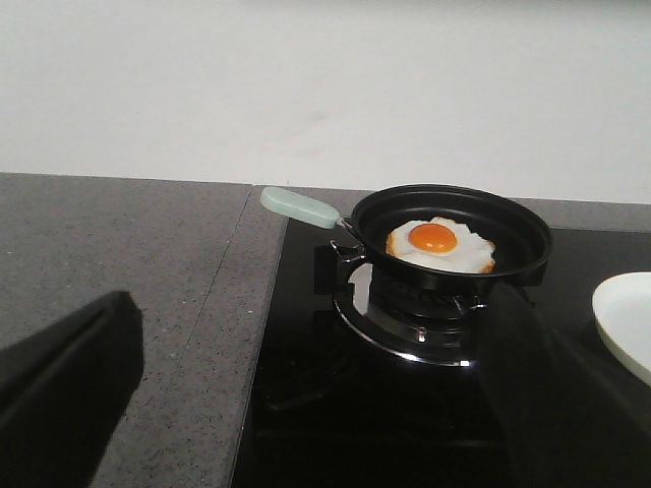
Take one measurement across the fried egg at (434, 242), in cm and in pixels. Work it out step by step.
Real size ≈ 8.7 cm
Endpoints: (388, 236), (493, 251)
Apparent size = √((493 - 388)² + (251 - 236)²) = 106 px
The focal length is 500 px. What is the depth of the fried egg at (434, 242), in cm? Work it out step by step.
Distance = focal length · real size / apparent size = 500 · 8.7 / 106 = 41.0 cm
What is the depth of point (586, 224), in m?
0.644
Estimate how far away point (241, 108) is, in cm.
66.3
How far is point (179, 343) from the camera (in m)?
0.411
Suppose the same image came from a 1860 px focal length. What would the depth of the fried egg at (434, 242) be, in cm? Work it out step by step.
Distance = focal length · real size / apparent size = 1860 · 8.7 / 106 = 152.7 cm
